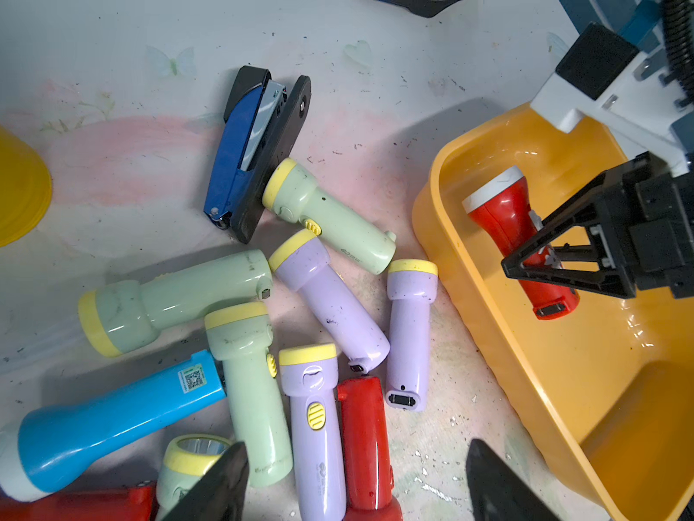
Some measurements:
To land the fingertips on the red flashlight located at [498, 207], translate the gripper 11.1 cm to the right, 3.1 cm up and 16.6 cm forward.
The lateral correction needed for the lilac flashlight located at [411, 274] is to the right.
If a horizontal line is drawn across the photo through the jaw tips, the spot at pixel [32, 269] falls above it.
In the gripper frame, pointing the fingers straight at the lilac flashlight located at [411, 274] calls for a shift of 4.7 cm to the right and 2.4 cm down.
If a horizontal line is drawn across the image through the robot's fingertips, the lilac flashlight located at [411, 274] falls above it.
